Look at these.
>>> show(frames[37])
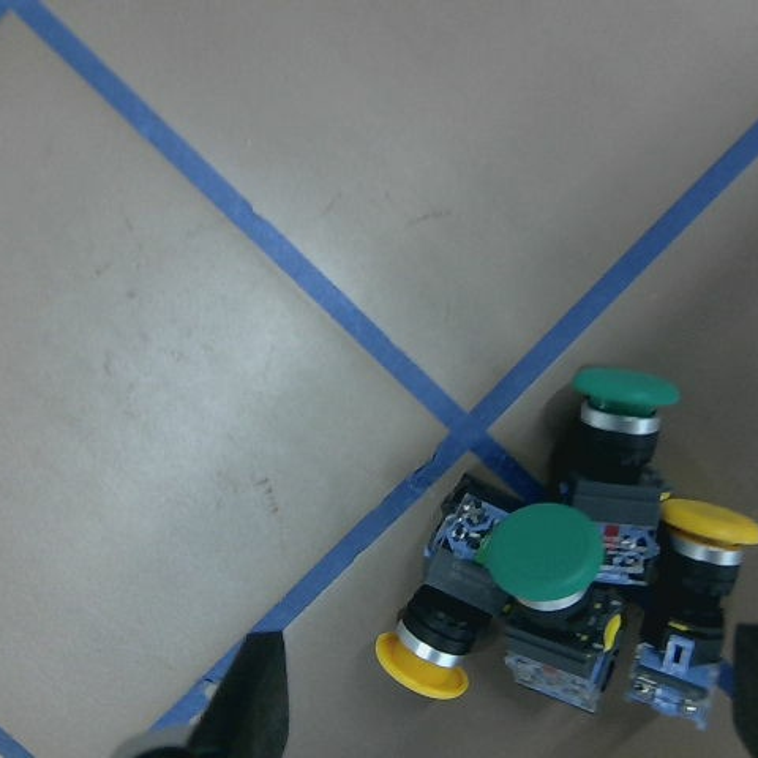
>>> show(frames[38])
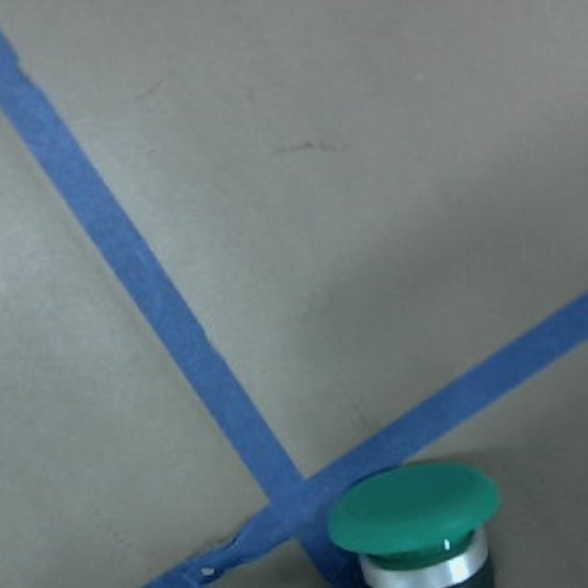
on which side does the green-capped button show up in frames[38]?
Right.
